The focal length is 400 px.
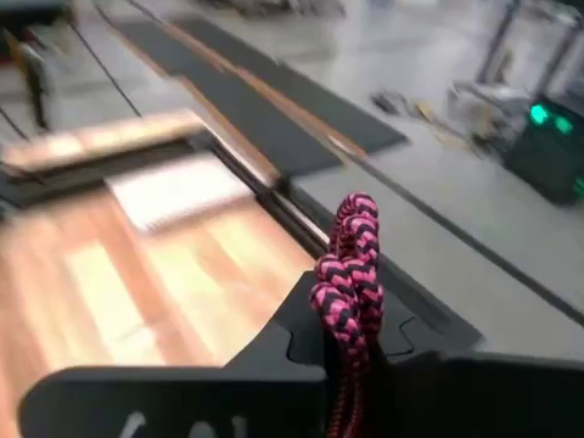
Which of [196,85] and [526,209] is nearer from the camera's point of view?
[526,209]

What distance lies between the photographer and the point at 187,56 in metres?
3.28

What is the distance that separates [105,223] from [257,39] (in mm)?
3766

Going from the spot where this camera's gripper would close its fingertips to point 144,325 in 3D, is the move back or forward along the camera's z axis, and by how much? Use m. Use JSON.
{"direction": "forward", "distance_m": 0.313}

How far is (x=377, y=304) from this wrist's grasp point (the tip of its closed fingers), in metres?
0.03

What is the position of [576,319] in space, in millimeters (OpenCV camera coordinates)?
(1224, 433, 1715)

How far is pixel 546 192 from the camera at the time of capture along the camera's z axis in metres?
2.43

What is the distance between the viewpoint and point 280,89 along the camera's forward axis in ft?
9.98

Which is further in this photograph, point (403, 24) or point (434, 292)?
point (403, 24)

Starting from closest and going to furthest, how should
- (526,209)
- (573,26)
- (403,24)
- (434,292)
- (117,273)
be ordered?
(117,273) < (434,292) < (526,209) < (573,26) < (403,24)

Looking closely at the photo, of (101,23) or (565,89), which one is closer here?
(565,89)

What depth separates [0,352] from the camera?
1.225 feet

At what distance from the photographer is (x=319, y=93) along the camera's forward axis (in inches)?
121.71

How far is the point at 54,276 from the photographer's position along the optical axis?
0.45 metres

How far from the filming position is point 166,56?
3.21m

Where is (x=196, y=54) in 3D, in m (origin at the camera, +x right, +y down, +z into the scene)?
(-0.820, -1.412, 3.356)

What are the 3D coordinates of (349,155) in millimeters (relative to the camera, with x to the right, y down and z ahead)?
(356, -396, 2460)

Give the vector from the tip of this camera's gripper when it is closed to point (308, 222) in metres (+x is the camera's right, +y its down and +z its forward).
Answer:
(0.016, -0.015, 0.469)

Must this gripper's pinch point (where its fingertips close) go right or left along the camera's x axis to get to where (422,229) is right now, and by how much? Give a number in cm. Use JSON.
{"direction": "right", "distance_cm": 65.4}

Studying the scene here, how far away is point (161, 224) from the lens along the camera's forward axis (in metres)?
0.53

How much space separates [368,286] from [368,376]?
0.067 feet

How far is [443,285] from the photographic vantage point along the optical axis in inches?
68.89

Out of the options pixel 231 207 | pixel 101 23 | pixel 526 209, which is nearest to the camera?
pixel 231 207

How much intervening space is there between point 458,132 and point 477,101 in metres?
0.52

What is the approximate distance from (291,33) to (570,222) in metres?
3.15

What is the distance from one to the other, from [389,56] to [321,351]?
4396mm

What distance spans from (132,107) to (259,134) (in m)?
0.84
